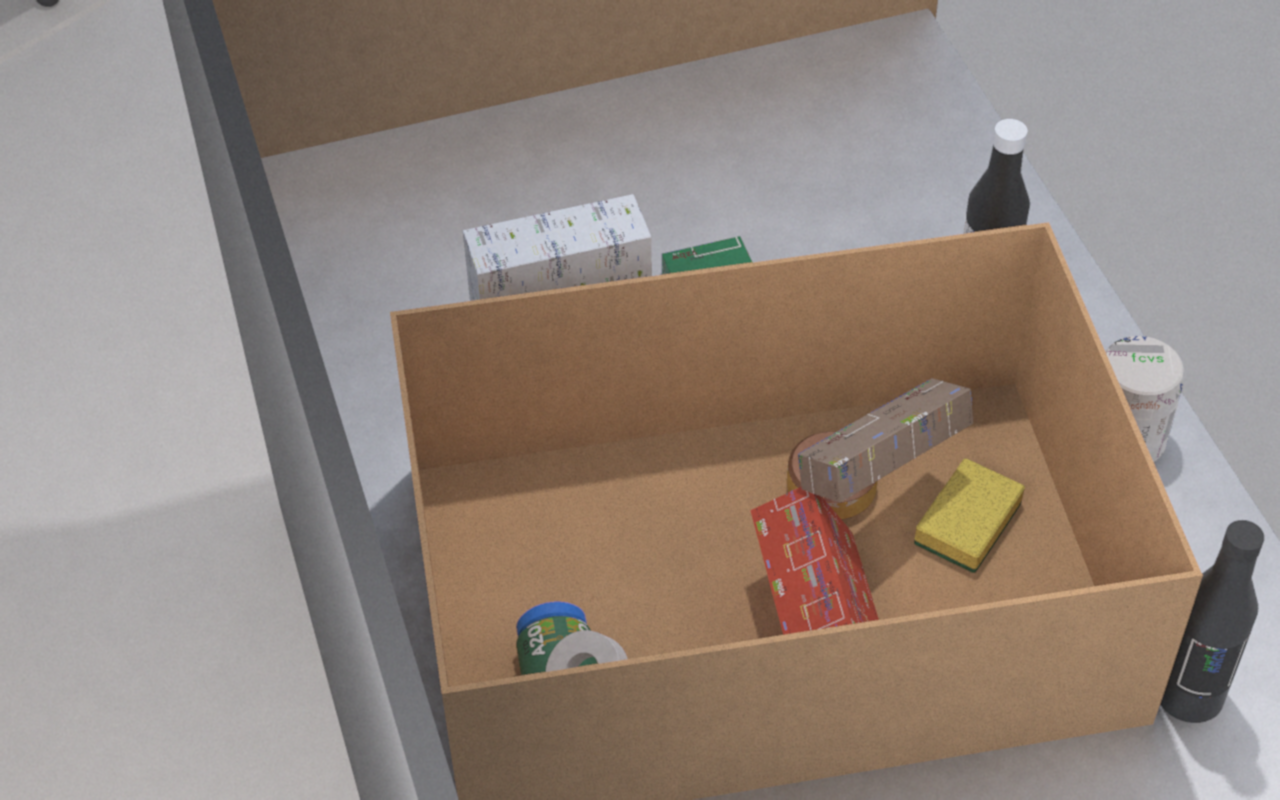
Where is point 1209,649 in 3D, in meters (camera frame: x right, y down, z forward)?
(0.470, 0.206, 1.717)

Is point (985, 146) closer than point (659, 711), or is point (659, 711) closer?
point (659, 711)

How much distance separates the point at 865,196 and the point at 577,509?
51.8cm

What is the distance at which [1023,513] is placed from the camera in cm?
194.7

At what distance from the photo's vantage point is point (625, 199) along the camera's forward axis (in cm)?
194.1

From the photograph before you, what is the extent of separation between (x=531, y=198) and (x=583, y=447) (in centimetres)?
35.3

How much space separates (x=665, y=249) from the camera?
7.156 ft

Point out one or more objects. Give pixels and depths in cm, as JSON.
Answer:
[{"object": "bottle", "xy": [1216, 629], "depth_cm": 169.6}, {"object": "box", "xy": [885, 440], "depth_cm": 181.7}]

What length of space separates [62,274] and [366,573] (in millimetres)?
1995

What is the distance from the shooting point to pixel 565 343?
1.890 metres

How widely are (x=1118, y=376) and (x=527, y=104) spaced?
2.519 ft

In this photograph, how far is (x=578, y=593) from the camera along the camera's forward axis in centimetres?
189.3

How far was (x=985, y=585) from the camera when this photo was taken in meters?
1.894

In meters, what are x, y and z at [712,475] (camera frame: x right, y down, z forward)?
(0.069, 0.072, 1.981)

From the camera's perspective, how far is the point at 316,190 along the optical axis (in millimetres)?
2245

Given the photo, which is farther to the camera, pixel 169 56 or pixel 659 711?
pixel 169 56

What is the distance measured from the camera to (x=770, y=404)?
200.8 centimetres

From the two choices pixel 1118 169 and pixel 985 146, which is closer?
pixel 985 146
